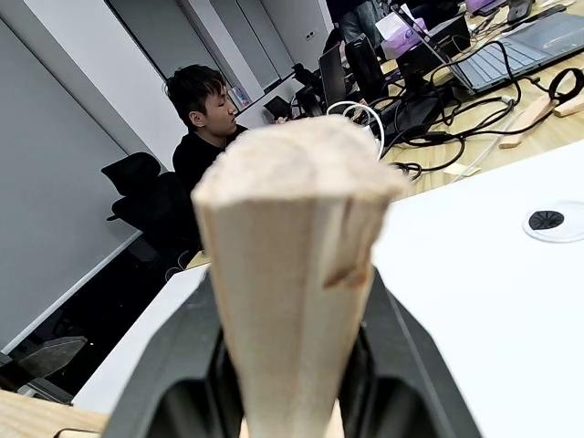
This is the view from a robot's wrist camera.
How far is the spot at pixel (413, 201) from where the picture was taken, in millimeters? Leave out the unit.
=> 382
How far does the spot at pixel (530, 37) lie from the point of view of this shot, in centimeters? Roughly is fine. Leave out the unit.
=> 57
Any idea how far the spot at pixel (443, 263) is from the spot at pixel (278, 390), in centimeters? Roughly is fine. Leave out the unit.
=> 26
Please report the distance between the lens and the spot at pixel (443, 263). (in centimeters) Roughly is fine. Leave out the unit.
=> 28
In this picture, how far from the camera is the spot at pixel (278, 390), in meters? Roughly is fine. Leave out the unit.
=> 0.06
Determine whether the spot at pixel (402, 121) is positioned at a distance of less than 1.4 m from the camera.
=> Yep.
